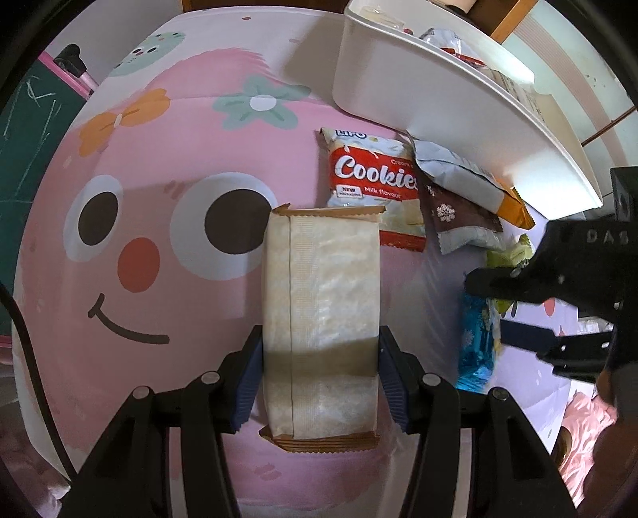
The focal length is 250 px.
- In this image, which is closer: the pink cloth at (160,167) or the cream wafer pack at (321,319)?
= cream wafer pack
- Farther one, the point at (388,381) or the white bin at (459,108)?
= white bin at (459,108)
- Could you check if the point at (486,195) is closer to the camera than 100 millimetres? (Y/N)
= N
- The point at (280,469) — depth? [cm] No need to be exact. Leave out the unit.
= 11
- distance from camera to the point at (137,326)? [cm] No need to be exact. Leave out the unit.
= 11
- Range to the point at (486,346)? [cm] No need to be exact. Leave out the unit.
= 12
